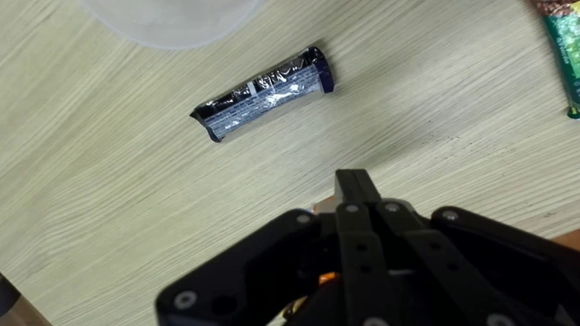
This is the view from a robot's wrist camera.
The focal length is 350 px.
Relative to the point at (328, 41), the point at (145, 106) is further back by 2.7 inches.
The distance from the camera to the point at (152, 108) is 16.1 inches.
The point at (150, 251) is at a depth of 19.5 inches.
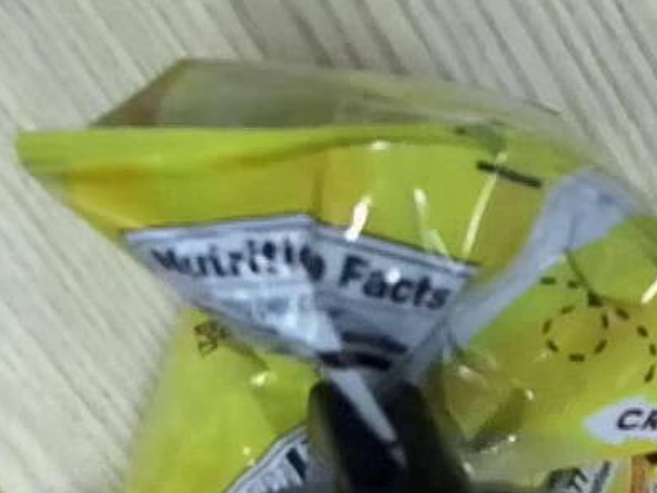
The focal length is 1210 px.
Relative to the point at (545, 450), the point at (102, 253) is further back by 2.2 inches.
The distance from the camera to the point at (50, 12) is 8.3 inches.
The point at (410, 294) is at a depth of 6.4 inches.
